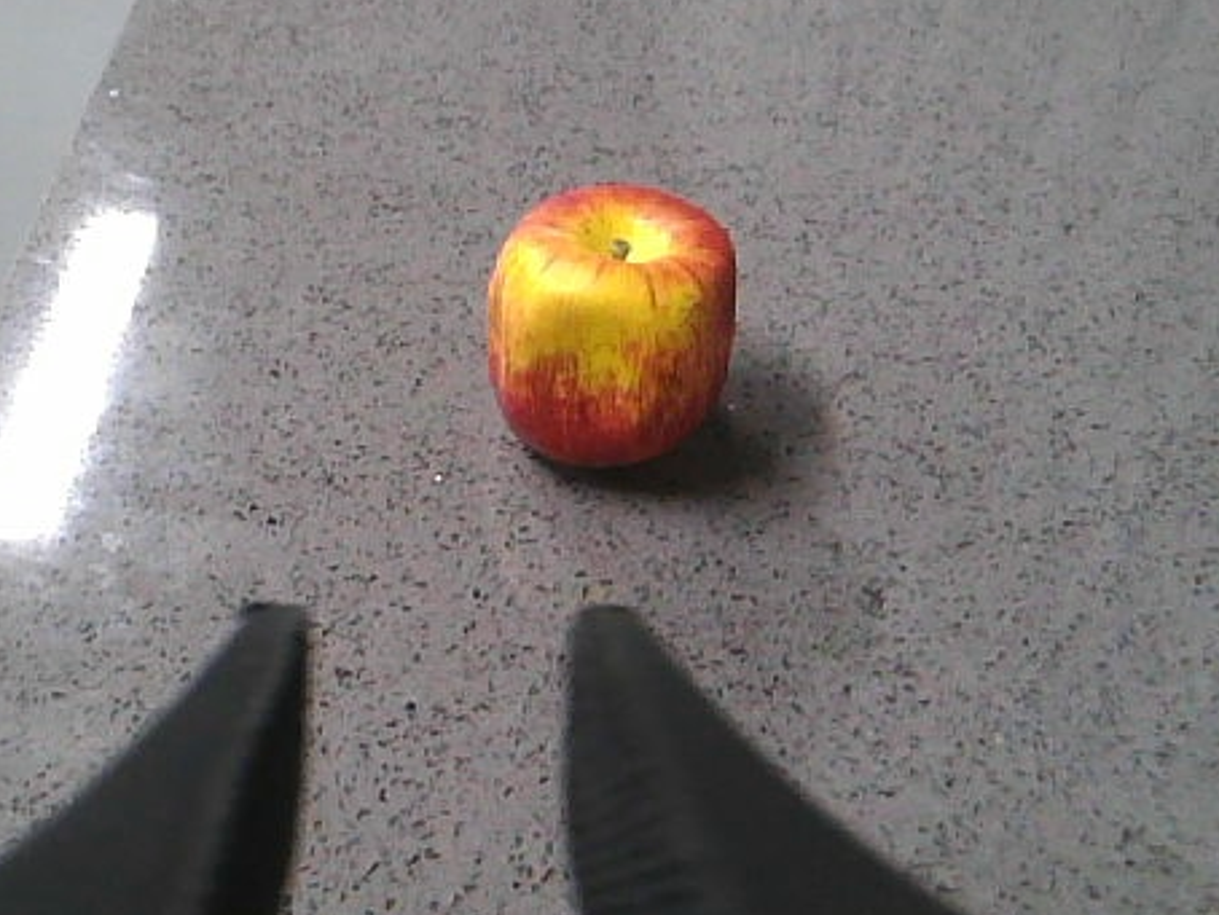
gripper opening for the apple located at column 616, row 277	0.064 metres
camera range to the apple located at column 616, row 277	0.332 metres
